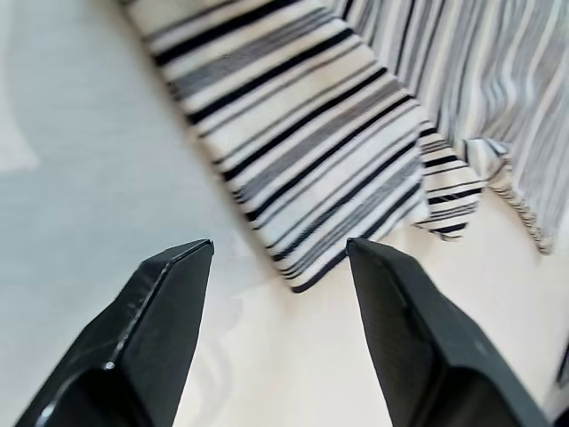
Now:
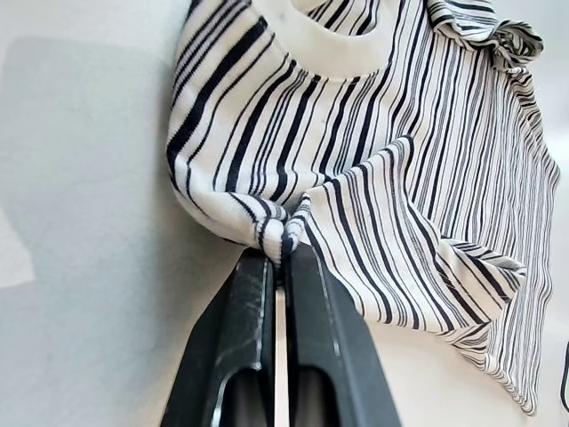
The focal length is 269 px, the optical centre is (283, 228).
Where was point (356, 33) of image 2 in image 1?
out of view
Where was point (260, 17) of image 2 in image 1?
out of view
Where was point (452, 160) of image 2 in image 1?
out of view
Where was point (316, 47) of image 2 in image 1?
out of view
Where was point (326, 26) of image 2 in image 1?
out of view
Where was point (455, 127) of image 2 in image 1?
out of view
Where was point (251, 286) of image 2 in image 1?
on the gripper
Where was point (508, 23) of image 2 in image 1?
out of view
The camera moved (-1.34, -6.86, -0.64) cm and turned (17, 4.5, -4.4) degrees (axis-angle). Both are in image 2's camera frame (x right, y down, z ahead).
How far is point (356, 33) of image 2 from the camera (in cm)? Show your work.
In image 1: out of view, so can't triangulate
Depth by eye: about 13.1 cm
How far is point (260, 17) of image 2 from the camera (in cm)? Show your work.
In image 1: out of view, so can't triangulate
Depth by eye: about 9.7 cm
